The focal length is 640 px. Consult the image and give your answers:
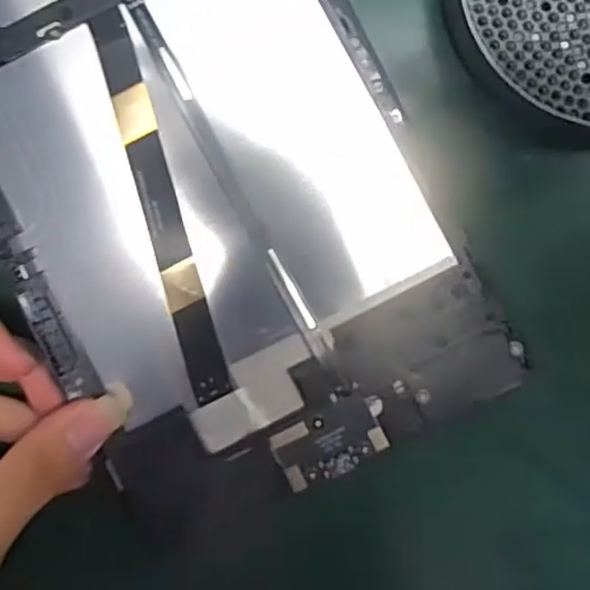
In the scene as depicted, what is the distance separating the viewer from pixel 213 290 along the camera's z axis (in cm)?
23.6

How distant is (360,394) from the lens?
0.245 meters

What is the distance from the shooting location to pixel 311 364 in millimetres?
242

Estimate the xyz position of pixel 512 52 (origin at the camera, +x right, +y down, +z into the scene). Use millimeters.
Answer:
(82, -94, 251)

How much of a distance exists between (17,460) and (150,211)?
0.095 metres

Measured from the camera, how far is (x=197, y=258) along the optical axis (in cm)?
23.3

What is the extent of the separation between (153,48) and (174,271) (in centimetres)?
8.1

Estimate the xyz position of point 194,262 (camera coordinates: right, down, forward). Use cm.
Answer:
(-3.7, -1.2, 23.3)

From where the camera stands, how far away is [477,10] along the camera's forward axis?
0.810ft

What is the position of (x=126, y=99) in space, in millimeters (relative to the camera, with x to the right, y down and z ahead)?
(-61, -71, 220)

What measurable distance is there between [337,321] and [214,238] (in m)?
0.053

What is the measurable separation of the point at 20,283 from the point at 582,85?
0.224 m

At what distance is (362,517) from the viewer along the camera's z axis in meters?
0.306

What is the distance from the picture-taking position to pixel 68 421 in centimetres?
22.8

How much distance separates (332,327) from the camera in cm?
24.1

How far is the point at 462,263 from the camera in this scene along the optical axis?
0.244 metres

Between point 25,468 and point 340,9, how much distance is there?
193 millimetres
